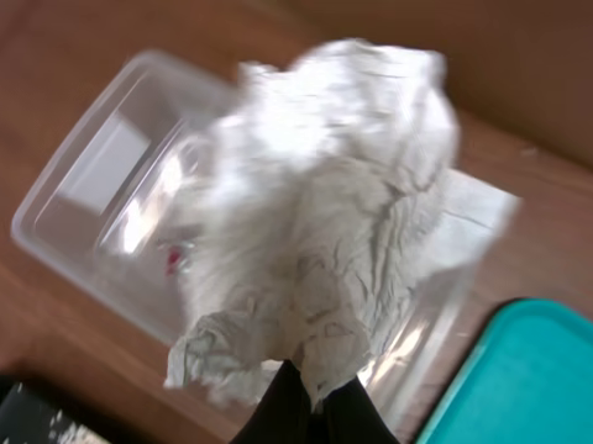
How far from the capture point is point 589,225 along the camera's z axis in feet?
1.225

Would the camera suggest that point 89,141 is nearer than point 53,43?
Yes

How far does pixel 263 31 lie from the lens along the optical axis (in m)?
0.467

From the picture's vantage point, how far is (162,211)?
41.8 cm

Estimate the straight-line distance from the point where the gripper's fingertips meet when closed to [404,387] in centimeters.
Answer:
29.8

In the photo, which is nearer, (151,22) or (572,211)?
(572,211)

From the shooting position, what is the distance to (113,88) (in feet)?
1.130

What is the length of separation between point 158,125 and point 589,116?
0.391 metres

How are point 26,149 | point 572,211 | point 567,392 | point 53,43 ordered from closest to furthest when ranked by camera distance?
point 567,392 < point 572,211 < point 26,149 < point 53,43

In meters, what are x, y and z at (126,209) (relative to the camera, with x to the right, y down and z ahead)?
(-0.173, -0.013, 0.418)

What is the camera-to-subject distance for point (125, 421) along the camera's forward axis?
1.222 feet

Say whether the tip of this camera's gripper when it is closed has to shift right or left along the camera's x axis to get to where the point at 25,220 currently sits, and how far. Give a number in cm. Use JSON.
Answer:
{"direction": "left", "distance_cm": 21.6}

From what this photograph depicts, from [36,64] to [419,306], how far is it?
20.16 inches

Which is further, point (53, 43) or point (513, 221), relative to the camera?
point (53, 43)

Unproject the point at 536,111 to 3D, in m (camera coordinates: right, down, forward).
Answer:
(0.220, -0.101, 0.354)

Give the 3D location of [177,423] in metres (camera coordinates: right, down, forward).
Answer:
(-0.108, 0.183, 0.368)

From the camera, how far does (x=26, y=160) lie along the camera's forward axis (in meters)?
0.454

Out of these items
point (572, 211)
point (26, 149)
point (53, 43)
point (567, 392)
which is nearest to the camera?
point (567, 392)

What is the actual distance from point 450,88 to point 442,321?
231 mm

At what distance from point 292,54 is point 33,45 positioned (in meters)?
0.314

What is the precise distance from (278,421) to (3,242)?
0.479m

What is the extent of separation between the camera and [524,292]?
364 mm

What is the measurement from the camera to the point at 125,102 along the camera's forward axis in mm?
358

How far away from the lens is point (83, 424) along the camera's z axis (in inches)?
14.54

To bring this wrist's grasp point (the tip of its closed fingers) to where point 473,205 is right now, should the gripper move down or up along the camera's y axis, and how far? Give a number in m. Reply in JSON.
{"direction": "up", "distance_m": 0.051}

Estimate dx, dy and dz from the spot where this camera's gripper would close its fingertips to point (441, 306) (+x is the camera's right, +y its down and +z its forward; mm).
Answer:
(132, 45, 272)

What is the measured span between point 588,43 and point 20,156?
0.545 metres
